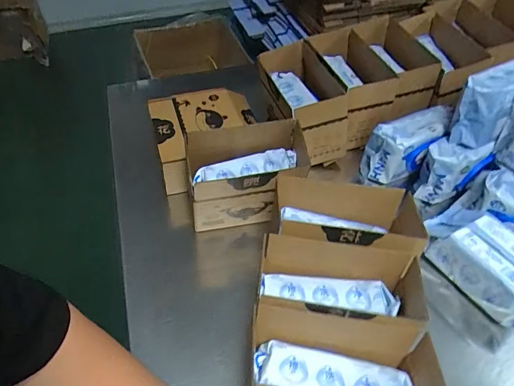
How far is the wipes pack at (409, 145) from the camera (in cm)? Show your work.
Opposite edges: (437, 105), (370, 185)
Real span ≈ 20.6 cm
Apparent span = √((437 - 370)² + (185 - 105)²) = 104 px
Focal length ≈ 390 px
Depth = focal length · real span / apparent span = 390 · 20.6 / 104 = 77.3 cm
